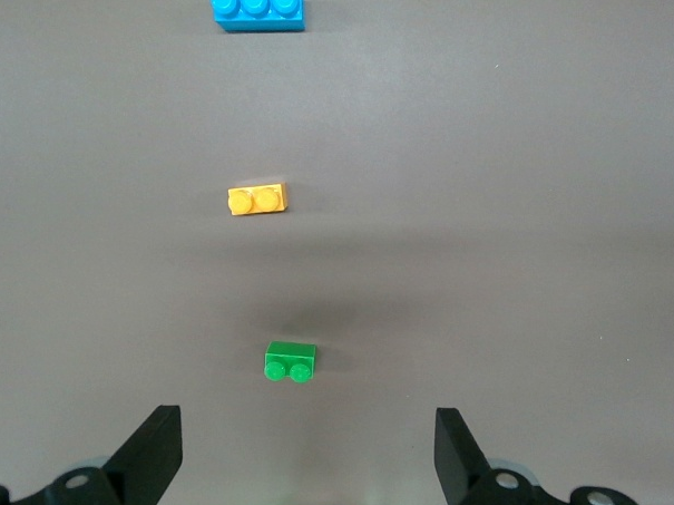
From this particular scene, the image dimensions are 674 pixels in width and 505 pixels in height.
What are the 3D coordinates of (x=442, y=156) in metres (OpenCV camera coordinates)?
(0.129, -0.117, 0.527)

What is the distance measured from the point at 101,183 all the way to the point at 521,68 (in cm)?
52.8

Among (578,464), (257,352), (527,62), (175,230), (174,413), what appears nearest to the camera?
(174,413)

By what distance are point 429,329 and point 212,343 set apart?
29.8 cm

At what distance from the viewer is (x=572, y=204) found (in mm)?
539

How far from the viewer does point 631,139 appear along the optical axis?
1.701 ft

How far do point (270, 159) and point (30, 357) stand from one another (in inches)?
17.40

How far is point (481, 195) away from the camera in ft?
1.766

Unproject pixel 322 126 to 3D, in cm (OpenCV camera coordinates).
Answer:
(-1.8, -15.1, 52.0)

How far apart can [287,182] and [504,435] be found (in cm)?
47.5

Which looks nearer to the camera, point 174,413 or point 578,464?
point 174,413

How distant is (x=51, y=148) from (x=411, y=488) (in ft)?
2.248

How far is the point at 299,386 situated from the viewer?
609mm

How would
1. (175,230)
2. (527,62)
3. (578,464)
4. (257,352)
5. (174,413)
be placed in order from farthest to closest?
(578,464) > (257,352) > (175,230) > (527,62) > (174,413)

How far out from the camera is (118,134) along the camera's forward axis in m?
0.524

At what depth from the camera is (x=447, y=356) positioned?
594 millimetres

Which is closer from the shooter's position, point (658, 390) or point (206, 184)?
point (206, 184)

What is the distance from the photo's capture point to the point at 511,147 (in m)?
0.523

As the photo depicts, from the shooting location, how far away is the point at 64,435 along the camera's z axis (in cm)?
63.4

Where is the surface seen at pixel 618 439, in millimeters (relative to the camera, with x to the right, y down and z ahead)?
(412, 274, 624)

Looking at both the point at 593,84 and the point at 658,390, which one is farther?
the point at 658,390

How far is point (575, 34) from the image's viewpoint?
0.490m

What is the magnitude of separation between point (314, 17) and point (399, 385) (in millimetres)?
482
